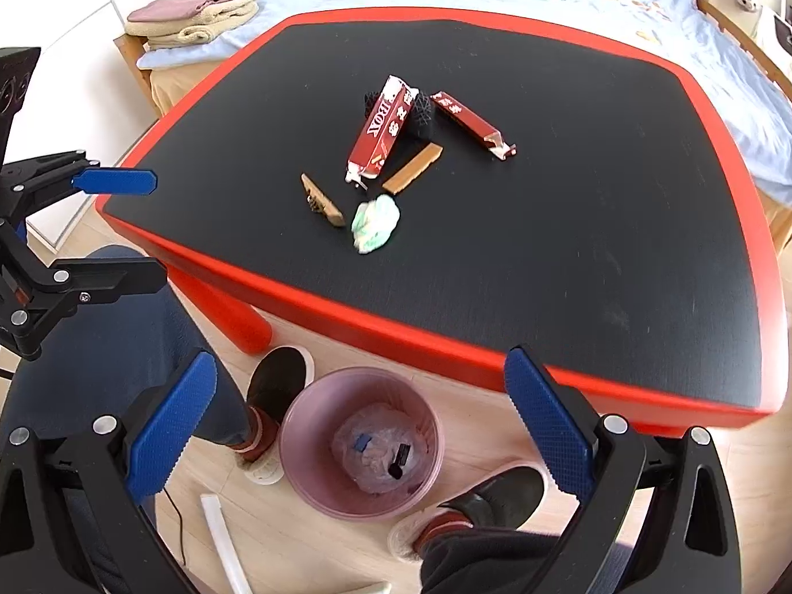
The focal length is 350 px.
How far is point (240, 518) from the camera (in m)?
0.512
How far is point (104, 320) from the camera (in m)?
0.224
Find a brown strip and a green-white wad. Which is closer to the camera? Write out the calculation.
Brown strip: pixel (412, 168), depth ≈ 25.9 cm
Green-white wad: pixel (374, 224), depth ≈ 22.1 cm
Depths: 22.1 < 25.9
Closer: green-white wad
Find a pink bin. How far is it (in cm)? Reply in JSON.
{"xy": [358, 509], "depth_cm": 37.7}
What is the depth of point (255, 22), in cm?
76.1
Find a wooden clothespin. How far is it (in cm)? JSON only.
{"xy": [321, 201], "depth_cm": 24.4}
